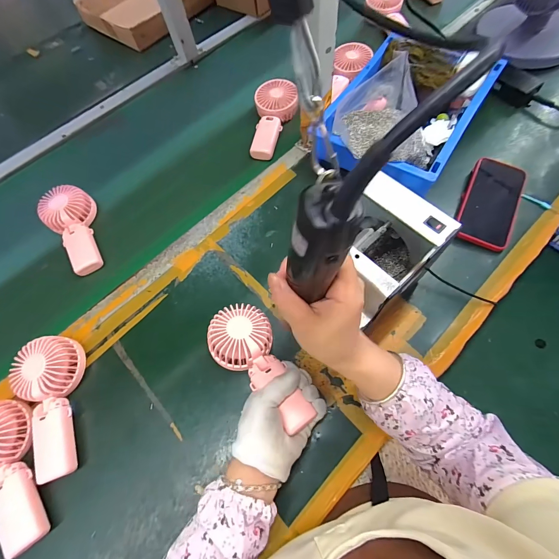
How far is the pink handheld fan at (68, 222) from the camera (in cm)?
53.7
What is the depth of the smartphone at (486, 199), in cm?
48.1
